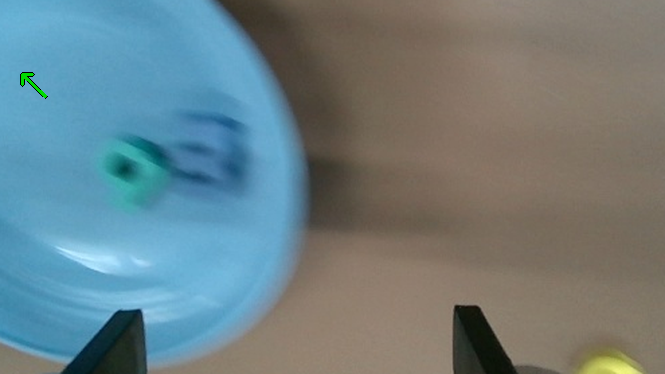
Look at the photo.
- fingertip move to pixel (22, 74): 119 mm left, 76 mm up and 56 mm forward
